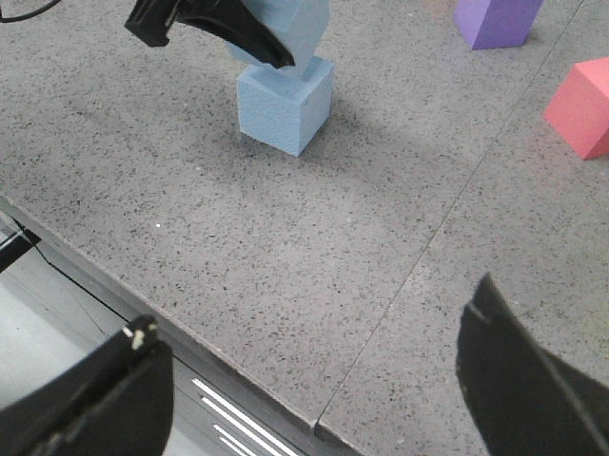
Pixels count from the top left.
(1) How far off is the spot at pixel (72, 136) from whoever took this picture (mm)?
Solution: Around 408 millimeters.
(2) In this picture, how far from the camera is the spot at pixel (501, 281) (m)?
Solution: Approximately 0.349 meters.
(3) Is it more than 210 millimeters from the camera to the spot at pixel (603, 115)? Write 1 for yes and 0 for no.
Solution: 1
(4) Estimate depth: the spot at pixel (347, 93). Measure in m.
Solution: The camera is 0.462 meters from the spot at pixel (347, 93).
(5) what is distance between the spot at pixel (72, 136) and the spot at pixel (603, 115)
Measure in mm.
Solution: About 451 millimeters, straight-line.
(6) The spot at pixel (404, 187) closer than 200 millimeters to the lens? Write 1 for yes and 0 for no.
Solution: 0
